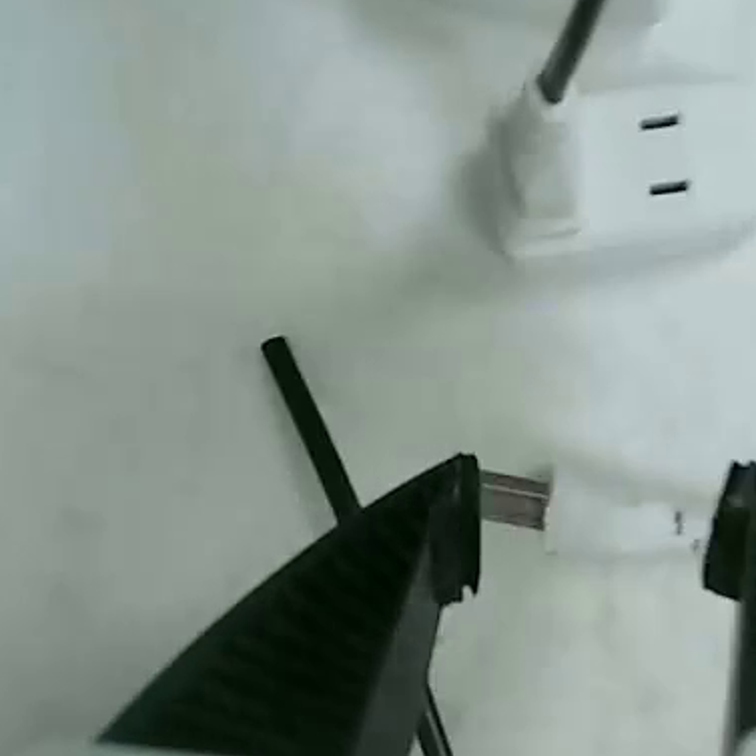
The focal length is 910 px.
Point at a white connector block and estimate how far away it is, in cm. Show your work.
Location: (666, 169)
Edge pixels: (646, 87), (651, 258)
Size in the image = sqrt((651 - 646)**2 + (258 - 87)**2) = 171 px
Real size ~ 3.2 cm
Depth = focal length * real size / size in the image = 910 * 3.2 / 171 = 17.0 cm
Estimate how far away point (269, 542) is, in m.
0.19
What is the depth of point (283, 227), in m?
0.19
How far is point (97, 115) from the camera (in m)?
0.20
